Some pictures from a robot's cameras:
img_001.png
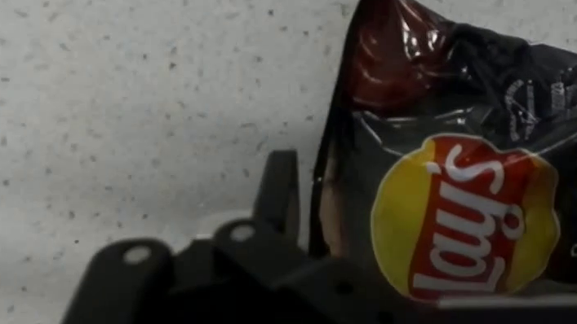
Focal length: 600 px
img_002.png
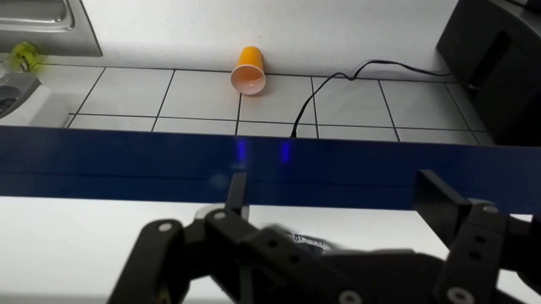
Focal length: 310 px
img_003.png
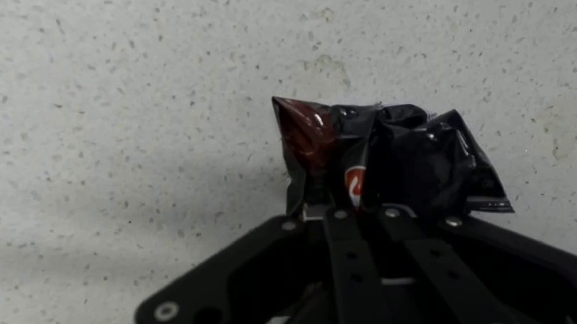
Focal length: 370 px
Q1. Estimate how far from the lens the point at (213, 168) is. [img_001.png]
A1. 202 mm

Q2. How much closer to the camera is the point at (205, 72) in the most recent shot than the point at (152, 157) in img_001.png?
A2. 29 mm

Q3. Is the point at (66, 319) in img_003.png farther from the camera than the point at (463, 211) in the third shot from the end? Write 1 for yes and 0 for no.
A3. 1

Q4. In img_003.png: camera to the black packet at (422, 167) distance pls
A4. 161 mm

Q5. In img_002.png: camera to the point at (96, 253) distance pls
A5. 421 mm

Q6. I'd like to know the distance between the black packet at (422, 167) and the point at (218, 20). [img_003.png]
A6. 110 mm

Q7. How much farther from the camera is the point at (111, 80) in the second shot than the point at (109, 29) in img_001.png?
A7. 668 mm

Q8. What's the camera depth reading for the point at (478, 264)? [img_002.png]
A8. 81 mm

